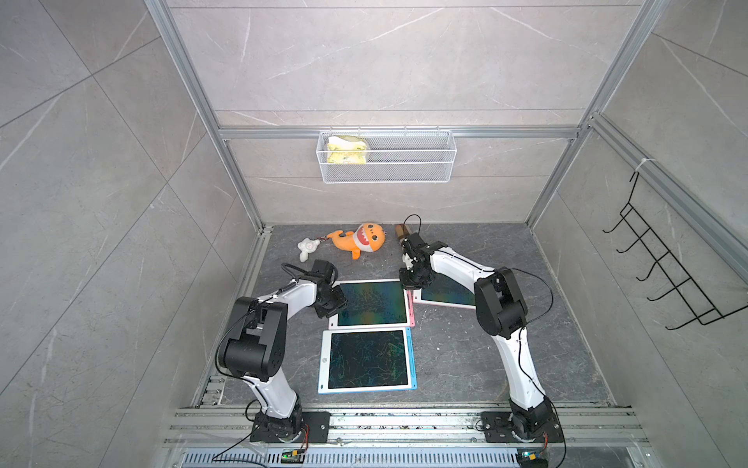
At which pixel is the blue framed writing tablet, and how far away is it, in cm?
(355, 360), 86.0 cm
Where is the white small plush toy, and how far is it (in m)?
(306, 247), 1.100 m
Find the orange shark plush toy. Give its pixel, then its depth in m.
(367, 237), 1.069 m
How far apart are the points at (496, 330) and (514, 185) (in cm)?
72.2
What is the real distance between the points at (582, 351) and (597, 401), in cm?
13.9
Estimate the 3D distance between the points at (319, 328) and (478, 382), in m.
0.514
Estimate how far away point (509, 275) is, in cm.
61.3
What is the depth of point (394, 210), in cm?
121.7
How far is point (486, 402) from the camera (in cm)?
80.2
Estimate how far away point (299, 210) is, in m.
1.214
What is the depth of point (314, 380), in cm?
82.9
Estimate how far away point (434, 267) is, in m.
0.761
